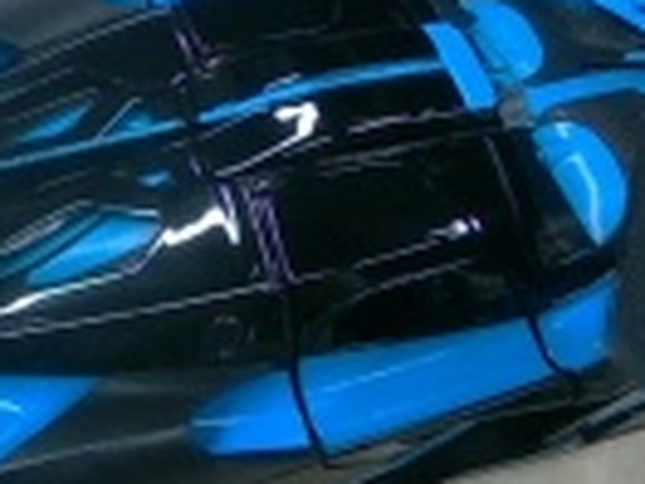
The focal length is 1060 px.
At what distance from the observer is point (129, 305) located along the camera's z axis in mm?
99

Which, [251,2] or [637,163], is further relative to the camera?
[251,2]

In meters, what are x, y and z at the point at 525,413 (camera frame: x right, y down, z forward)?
(0.019, 0.017, 0.114)

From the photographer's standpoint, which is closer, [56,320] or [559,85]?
[56,320]

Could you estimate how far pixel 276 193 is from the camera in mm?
104

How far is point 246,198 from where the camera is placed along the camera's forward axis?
0.340ft

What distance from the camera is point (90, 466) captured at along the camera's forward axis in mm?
95

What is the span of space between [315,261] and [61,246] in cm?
2.4

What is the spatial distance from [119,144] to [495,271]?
3.9 centimetres

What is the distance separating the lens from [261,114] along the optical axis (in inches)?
4.24

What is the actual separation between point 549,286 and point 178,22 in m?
0.047

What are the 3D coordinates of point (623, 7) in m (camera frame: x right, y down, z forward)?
(0.035, -0.029, 0.134)

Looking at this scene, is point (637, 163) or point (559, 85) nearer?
point (637, 163)

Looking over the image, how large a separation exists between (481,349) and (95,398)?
0.124ft

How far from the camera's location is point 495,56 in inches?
4.80

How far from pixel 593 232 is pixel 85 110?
54 mm

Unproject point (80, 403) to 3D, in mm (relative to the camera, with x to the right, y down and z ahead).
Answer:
(-22, 15, 97)

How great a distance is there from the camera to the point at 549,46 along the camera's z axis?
0.127 metres

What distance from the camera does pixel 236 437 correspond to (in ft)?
0.328

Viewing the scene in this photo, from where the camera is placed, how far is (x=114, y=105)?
10.7 cm
